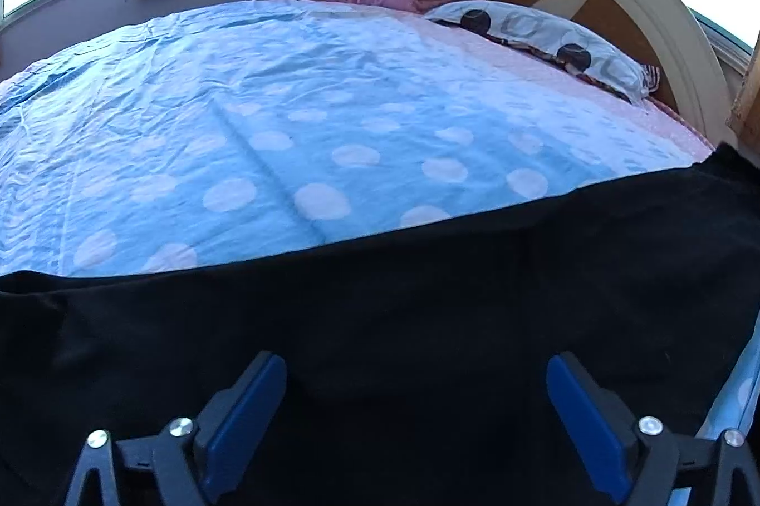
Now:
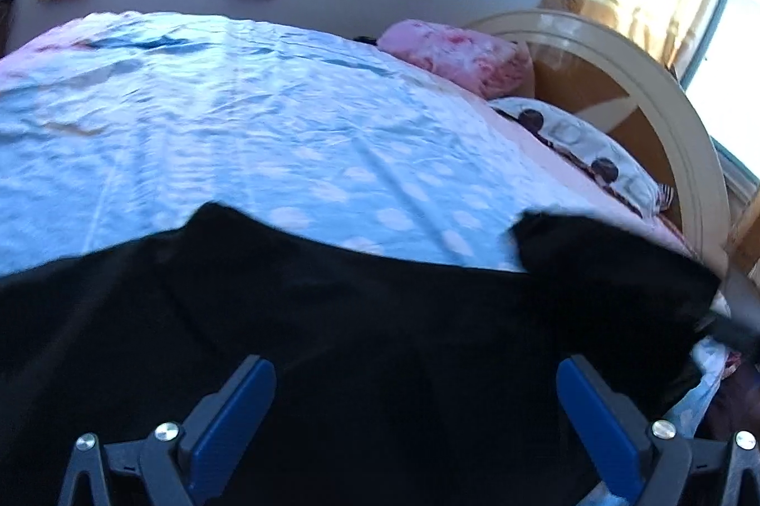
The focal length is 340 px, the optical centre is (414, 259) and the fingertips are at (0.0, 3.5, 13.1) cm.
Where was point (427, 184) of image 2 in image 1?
[301, 123]
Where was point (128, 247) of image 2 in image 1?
out of view
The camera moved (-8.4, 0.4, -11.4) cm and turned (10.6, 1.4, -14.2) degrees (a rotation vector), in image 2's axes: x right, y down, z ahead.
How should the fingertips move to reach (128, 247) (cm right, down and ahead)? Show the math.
Match in image 1: out of view, so can't triangulate
Depth by eye ≈ 12.5 cm
Right of the camera ≈ -14.2 cm
Down from the camera ≈ -0.6 cm
From the fingertips = (right, down, depth) − fingertips = (-14.2, -0.6, 12.5) − (0.0, 3.5, 13.1) = (-14.2, -4.1, -0.6) cm
Between the fingers? no
